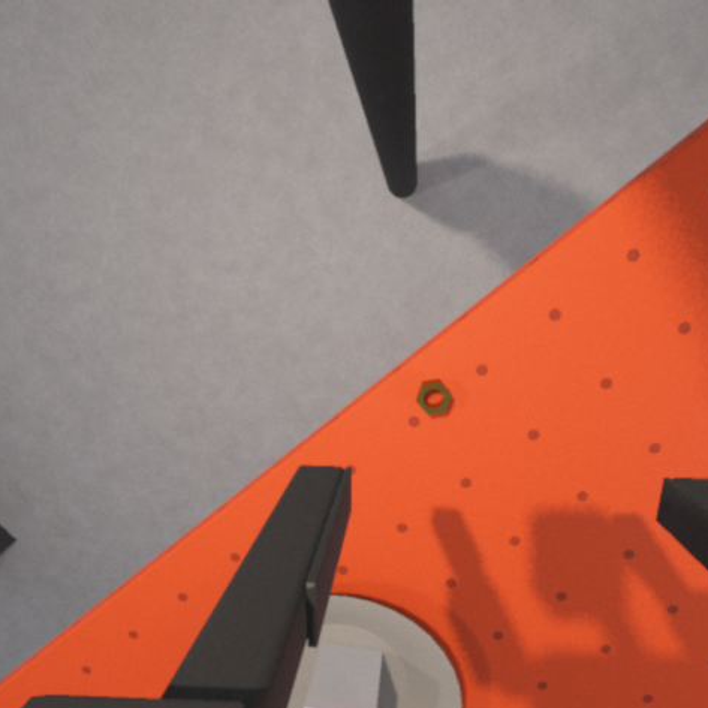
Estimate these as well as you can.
fingertips to the nut near (440, 403) under 4in? Write 1 for yes and 0 for no.
0
The cube near (343, 683) is on the left or the right of the end effector?
left
Along the approach vector, what's the offset from the TCP to the cube near (343, 683) (inches)? Number only.
4.2
